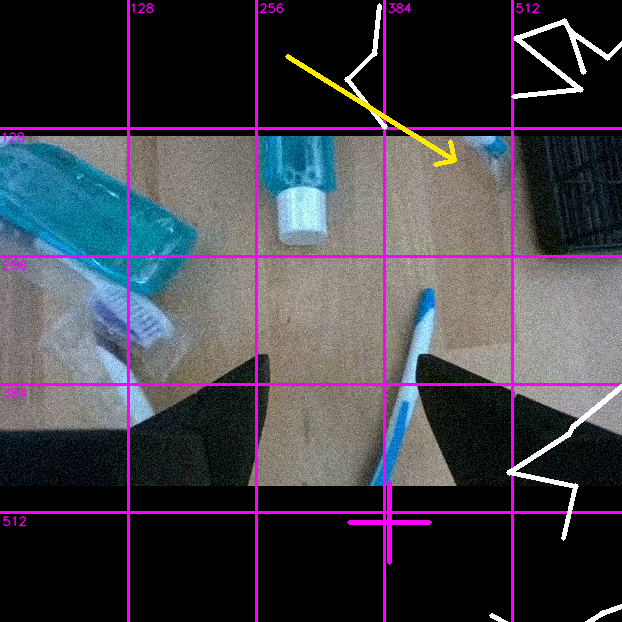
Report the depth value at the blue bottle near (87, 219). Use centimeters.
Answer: 12.0 centimetres
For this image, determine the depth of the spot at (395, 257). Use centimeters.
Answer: 16.7 centimetres
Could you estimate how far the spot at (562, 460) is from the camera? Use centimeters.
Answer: 5.1 centimetres
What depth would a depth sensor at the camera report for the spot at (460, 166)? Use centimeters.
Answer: 18.2 centimetres
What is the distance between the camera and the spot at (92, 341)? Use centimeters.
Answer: 12.2 centimetres
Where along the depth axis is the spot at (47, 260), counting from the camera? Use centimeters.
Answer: 12.0 centimetres
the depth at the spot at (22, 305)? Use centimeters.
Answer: 12.7 centimetres
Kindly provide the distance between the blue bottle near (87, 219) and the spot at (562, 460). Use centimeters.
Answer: 15.8 centimetres
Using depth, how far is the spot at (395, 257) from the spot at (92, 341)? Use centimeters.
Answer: 14.3 centimetres
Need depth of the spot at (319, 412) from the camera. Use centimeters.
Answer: 14.9 centimetres
